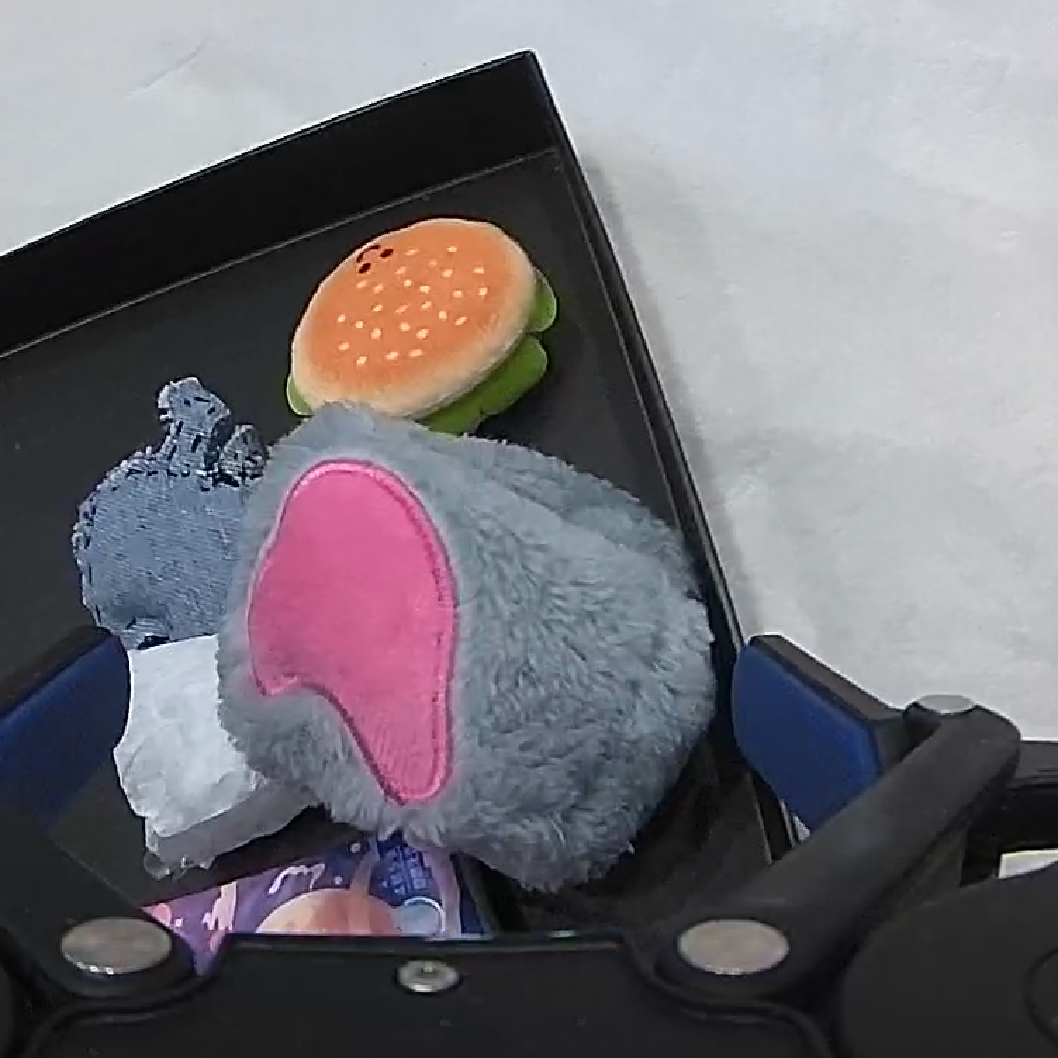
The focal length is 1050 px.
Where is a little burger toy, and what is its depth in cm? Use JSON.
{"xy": [422, 324], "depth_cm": 22.8}
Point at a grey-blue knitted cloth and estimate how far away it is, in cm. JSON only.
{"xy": [159, 546], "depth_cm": 23.2}
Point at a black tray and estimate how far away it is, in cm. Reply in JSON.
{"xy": [62, 435], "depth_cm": 29.0}
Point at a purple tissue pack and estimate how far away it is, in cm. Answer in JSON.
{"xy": [315, 896], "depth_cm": 17.9}
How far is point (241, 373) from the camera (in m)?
0.278
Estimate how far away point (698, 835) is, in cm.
18.3
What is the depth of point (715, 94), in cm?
28.5
